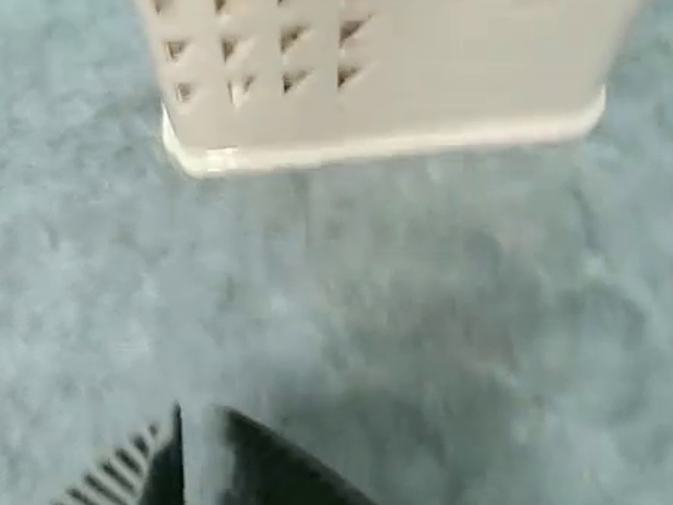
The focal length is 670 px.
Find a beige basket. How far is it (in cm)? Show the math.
Pixel: (290, 67)
Edges: (157, 71), (607, 71)
Span in pixels = 607 - 157 = 450 px
Actual span ~ 12.6 cm
Depth = focal length * actual span / span in pixels = 670 * 12.6 / 450 = 18.8 cm
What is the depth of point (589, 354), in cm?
17.7
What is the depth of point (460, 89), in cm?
19.2
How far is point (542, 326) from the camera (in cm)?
18.2
